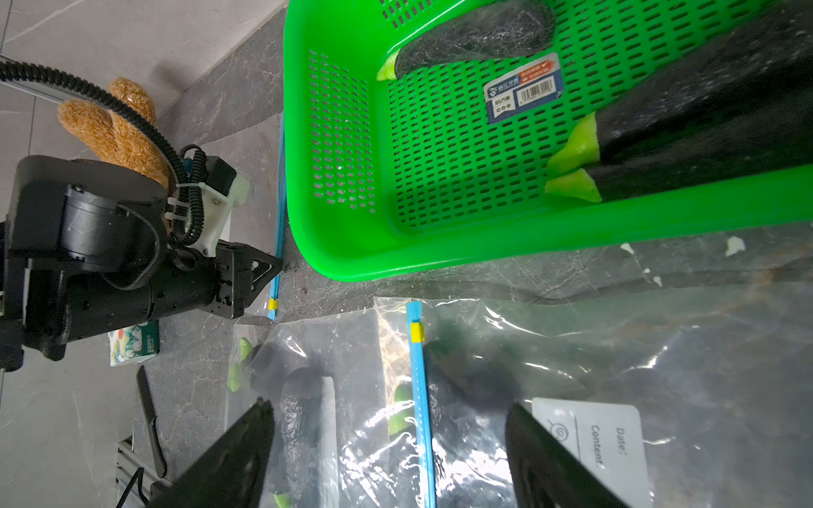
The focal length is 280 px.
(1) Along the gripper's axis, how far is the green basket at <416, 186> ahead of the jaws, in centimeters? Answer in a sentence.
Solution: In the gripper's forward direction, the gap from the tips to the green basket at <416, 186> measures 20.8 centimeters.
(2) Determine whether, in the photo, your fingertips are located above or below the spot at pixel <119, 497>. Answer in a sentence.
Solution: In the photo, the fingertips are above the spot at pixel <119, 497>.
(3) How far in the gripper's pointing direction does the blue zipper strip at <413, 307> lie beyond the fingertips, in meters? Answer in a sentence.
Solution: The axial distance from the jaws to the blue zipper strip at <413, 307> is 0.126 meters.
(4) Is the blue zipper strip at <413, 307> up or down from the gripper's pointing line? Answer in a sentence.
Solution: To aim directly at the blue zipper strip at <413, 307>, the end effector must shift, in its own frame, down.
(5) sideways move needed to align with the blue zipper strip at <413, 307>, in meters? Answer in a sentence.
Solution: The left/right displacement of the blue zipper strip at <413, 307> relative to the tool tip is 0.016 meters to the right.
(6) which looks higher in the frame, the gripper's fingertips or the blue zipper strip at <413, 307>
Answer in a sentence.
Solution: In the frame, the blue zipper strip at <413, 307> appears higher than the gripper's fingertips.
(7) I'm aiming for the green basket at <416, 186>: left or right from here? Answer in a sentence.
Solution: Relative to my fingers, the green basket at <416, 186> is on my right.
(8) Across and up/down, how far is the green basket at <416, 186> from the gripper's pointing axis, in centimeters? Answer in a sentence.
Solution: In the gripper's frame, pointing the fingers straight at the green basket at <416, 186> calls for a shift of 2.1 centimeters to the right and 2.1 centimeters up.
